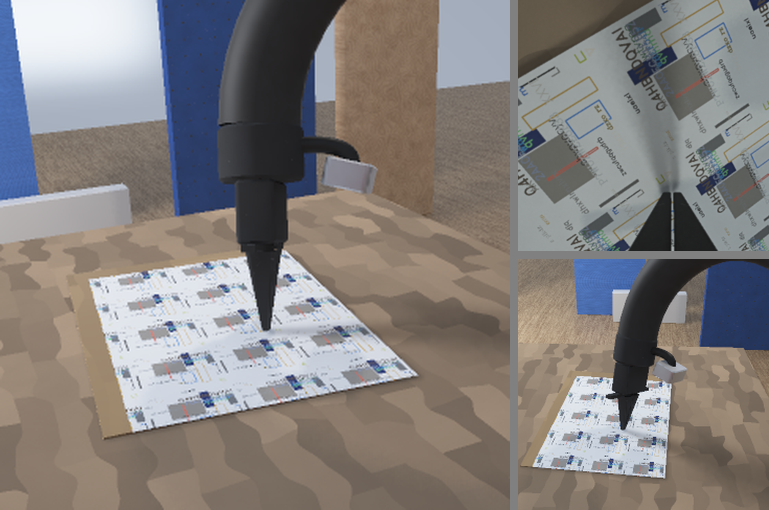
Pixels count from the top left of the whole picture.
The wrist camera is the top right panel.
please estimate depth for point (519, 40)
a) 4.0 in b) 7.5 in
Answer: a) 4.0 in
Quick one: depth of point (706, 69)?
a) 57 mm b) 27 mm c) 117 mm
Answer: c) 117 mm
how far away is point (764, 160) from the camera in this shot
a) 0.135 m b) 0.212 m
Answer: a) 0.135 m
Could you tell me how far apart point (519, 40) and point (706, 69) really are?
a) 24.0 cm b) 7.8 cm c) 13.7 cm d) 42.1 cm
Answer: b) 7.8 cm
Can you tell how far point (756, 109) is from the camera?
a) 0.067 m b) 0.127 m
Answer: b) 0.127 m
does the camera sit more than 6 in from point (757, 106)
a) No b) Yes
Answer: a) No
